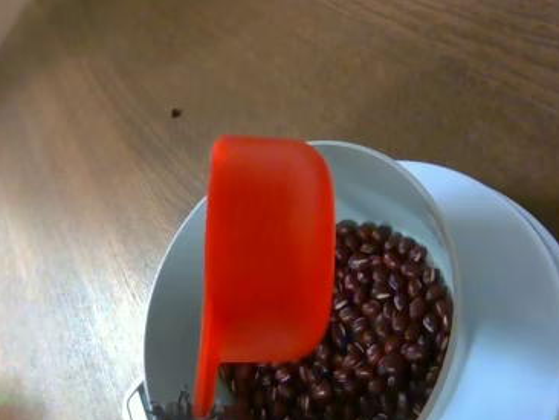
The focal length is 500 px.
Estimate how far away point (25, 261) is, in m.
0.49
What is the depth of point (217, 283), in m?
0.10
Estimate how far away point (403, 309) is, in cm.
17.2
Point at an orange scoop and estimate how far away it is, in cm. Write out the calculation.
Pixel: (269, 243)
Edge pixels: (205, 275), (332, 283)
Size in pixels = √((332 - 205)² + (283 - 275)²) = 127 px
True size ≈ 2.5 cm
Distance = focal length · true size / size in pixels = 500 · 2.5 / 127 = 9.8 cm
